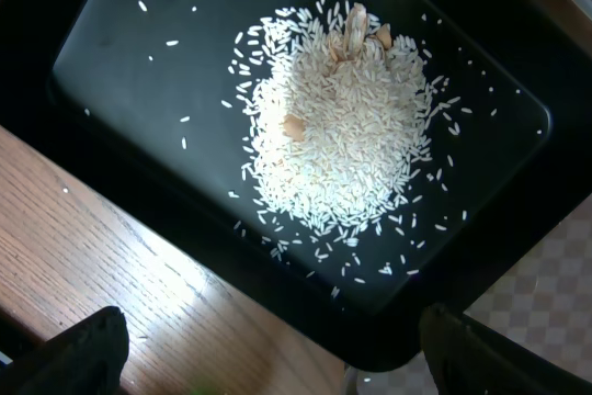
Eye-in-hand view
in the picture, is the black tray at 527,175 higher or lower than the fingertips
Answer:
In the picture, the black tray at 527,175 appears higher than the fingertips.
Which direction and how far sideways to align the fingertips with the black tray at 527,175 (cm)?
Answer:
About 14.6 centimetres right.
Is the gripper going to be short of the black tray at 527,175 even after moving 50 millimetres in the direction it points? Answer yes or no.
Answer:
Yes.
